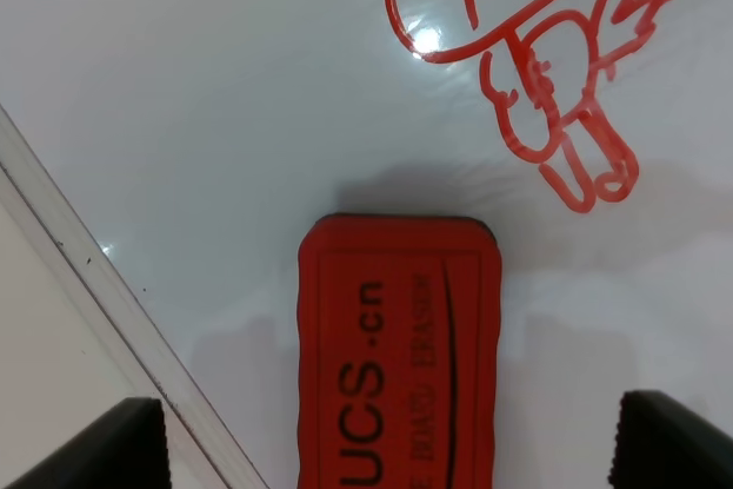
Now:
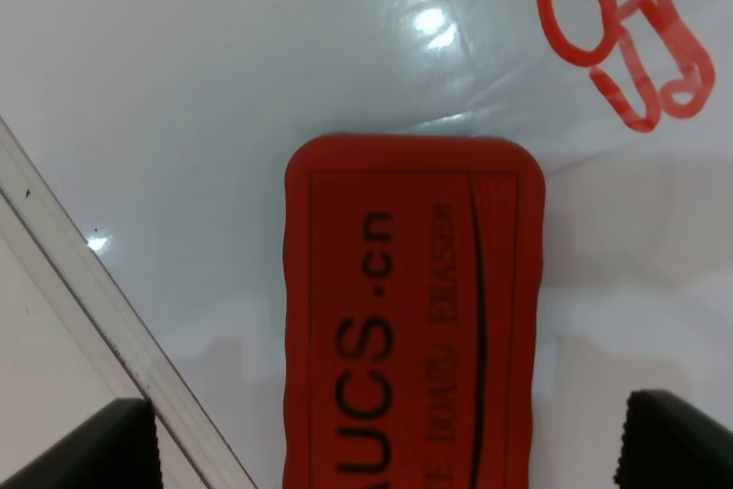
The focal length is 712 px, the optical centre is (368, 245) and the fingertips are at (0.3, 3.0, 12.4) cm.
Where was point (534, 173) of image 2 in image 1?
[493, 252]
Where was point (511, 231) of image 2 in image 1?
[475, 297]
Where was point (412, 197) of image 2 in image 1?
[397, 270]
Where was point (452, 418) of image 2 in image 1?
[431, 441]
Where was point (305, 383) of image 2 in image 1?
[314, 415]
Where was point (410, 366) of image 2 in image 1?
[398, 401]
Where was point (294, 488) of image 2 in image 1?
out of view
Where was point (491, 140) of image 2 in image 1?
[459, 223]
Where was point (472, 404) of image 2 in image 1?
[447, 430]
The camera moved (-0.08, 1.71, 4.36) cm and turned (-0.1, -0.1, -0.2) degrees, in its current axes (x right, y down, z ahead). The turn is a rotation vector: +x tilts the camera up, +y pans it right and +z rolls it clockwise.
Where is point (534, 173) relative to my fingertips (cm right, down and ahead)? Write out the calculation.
Match in image 1: (493, 252)
Lens distortion: small
Corrected for the turn = (493, 252) rotated by (0.1, 0.1, 0.2) degrees = (494, 251)
Parallax in y = 251 - 173 = 78 px
Pixels from centre = 251 - 245 = 6 px
Depth = (focal length · move down - pixels from centre · move ahead) / parallax = (712 · 1.71 - 6 · 4.36) / 78 = (1217.52 - 26.16) / 78 = 1191.36 / 78 = 15.3 cm
Right of the camera = (x - centre x) · depth / focal length = (534 - 368) · 15.3 / 712 = 3.6 cm
Down from the camera = (y - centre y) · depth / focal length = (173 - 245) · 15.3 / 712 = -1.5 cm
Offset = (right, down, depth) - fingertips = (3.6, -1.5, 15.3) - (0.3, 3.0, 12.4) = (3.3, -4.5, 2.9) cm
Between the fingers? no
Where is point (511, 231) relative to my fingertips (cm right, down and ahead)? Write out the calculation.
Match in image 1: (475, 297)
Lens distortion: small
Corrected for the turn = (475, 297) rotated by (0.1, 0.1, 0.2) degrees = (476, 296)
Parallax in y = 296 - 231 = 65 px
Pixels from centre = 296 - 245 = 51 px
Depth = (focal length · move down - pixels from centre · move ahead) / parallax = (712 · 1.71 - 51 · 4.36) / 65 = (1217.52 - 222.36) / 65 = 995.16 / 65 = 15.3 cm
Right of the camera = (x - centre x) · depth / focal length = (511 - 368) · 15.3 / 712 = 3.1 cm
Down from the camera = (y - centre y) · depth / focal length = (231 - 245) · 15.3 / 712 = -0.3 cm
Offset = (right, down, depth) - fingertips = (3.1, -0.3, 15.3) - (0.3, 3.0, 12.4) = (2.8, -3.3, 2.9) cm
Between the fingers? no
